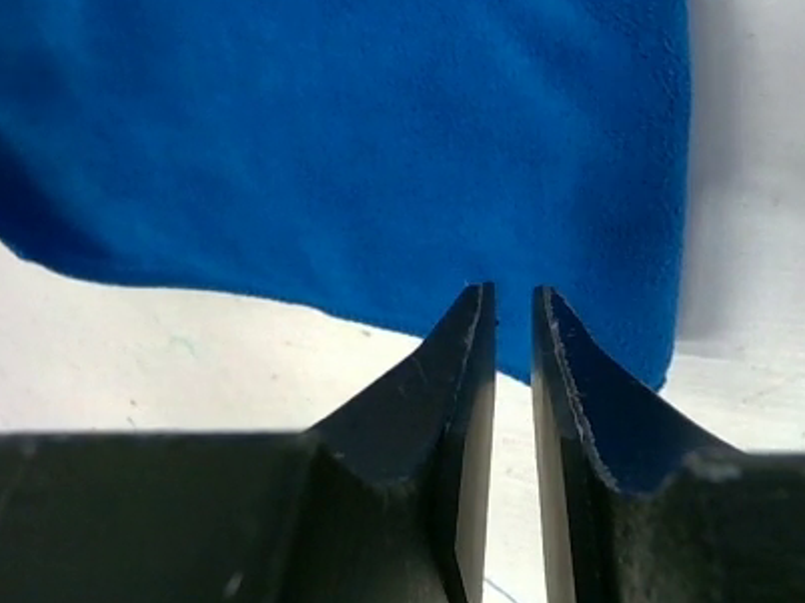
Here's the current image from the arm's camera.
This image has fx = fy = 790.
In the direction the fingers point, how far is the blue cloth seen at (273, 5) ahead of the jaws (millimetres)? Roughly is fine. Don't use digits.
eighty-three millimetres
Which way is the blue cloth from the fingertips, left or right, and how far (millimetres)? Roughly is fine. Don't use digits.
sixty millimetres to the left
